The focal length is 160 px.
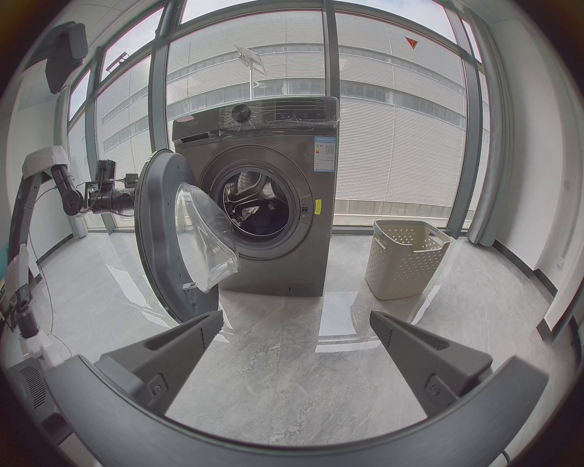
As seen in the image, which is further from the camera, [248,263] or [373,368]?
[248,263]

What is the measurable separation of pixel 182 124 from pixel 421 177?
169.4 cm

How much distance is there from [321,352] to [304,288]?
0.303 meters

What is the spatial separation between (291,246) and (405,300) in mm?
691

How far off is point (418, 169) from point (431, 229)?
71.8 cm

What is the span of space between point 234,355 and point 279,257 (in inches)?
17.54

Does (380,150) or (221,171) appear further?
(380,150)

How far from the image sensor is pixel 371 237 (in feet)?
4.325

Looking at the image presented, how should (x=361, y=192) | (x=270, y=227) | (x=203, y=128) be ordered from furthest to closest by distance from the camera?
(x=361, y=192), (x=270, y=227), (x=203, y=128)

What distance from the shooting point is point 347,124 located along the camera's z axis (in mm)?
977

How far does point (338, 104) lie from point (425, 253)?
682 mm

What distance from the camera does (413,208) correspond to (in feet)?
4.222

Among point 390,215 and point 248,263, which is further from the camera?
point 390,215

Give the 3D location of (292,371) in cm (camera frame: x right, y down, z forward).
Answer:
(-0.4, 50.2, 45.6)

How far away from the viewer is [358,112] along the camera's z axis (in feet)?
3.024

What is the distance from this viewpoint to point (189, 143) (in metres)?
0.458

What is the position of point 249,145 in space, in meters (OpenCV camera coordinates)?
(-0.142, -0.282, 0.462)

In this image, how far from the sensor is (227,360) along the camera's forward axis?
1.557 ft

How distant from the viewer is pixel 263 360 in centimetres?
48.9

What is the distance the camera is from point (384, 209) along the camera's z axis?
131.2 centimetres

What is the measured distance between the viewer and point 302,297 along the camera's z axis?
0.775 meters

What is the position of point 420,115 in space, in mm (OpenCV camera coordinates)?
(1023, -939, 861)

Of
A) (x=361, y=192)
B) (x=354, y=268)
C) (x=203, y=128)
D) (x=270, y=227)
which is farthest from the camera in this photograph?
(x=361, y=192)
